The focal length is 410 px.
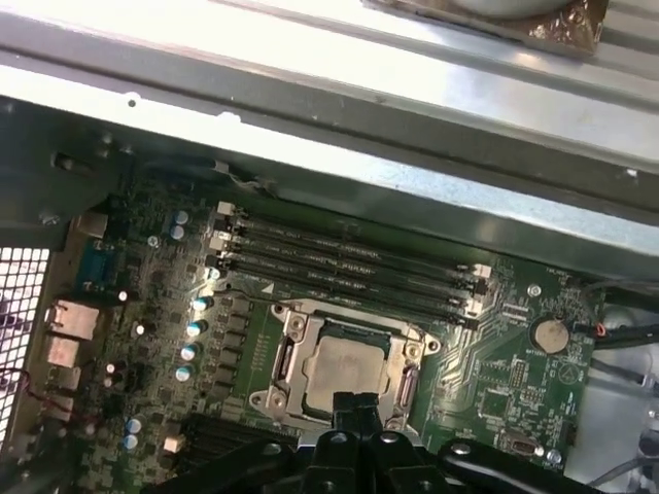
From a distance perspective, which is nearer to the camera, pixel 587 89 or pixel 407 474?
pixel 407 474

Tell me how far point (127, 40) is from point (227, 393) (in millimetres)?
236

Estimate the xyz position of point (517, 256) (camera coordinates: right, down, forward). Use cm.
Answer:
(11.2, 0.3, 24.0)

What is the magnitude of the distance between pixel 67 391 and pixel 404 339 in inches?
7.55

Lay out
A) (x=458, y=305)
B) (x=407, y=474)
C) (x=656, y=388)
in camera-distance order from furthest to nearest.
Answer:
(x=656, y=388)
(x=458, y=305)
(x=407, y=474)

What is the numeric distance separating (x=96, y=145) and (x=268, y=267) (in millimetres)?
109

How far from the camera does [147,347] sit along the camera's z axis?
241 millimetres

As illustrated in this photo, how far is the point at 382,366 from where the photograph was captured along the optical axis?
23.5cm

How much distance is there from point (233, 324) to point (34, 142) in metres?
0.133

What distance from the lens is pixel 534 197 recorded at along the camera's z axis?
9.5 cm

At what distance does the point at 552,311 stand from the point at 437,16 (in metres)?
0.202

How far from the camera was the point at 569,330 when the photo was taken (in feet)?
0.802

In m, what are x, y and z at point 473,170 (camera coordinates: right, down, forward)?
(0.034, -0.019, 0.095)

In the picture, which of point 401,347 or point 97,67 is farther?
point 401,347

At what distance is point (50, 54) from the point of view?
9.3 cm

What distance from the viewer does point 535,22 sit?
26.2cm

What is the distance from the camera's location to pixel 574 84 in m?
0.270

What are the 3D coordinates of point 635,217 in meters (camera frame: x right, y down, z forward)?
(0.073, -0.008, 0.095)

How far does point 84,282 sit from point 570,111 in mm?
323

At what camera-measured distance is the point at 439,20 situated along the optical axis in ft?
0.881

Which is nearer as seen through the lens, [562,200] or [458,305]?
[562,200]

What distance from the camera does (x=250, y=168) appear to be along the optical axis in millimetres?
201

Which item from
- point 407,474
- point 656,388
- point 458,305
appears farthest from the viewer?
point 656,388
